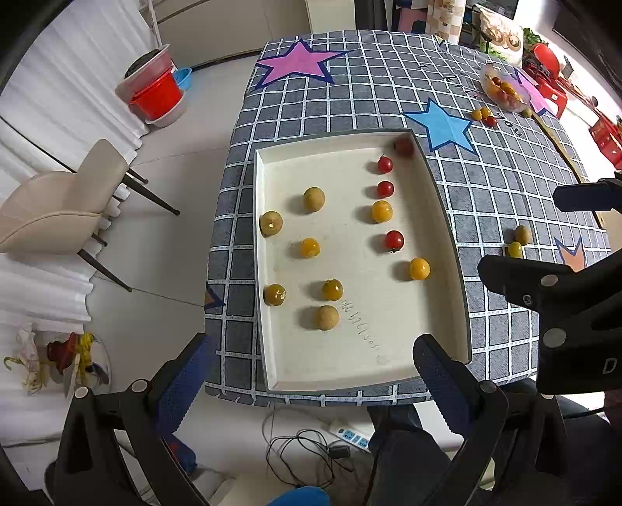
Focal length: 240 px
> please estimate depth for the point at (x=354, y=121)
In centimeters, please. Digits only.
31.4
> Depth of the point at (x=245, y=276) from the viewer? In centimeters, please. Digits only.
27.7
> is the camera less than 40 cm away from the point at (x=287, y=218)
Yes
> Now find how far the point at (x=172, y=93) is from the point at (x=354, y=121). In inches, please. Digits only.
57.1
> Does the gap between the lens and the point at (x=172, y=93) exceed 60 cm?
Yes
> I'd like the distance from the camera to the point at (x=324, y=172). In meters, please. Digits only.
0.295
